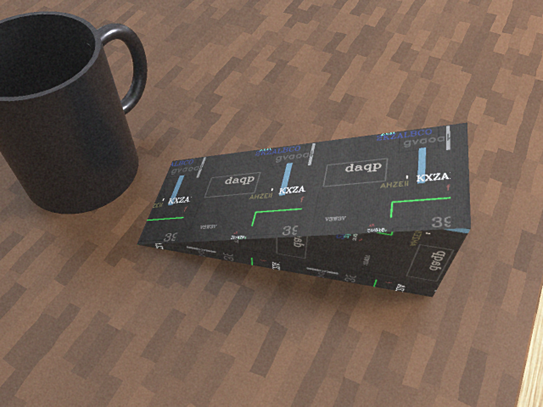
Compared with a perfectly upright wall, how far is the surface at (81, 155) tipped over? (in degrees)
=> 0°.
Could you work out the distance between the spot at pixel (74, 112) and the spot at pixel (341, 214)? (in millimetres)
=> 157 mm.
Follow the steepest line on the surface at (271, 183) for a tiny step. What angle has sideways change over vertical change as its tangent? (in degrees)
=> 68°.
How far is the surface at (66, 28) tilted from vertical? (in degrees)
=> 0°.
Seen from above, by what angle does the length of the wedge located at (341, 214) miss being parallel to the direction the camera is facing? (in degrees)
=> 78°.
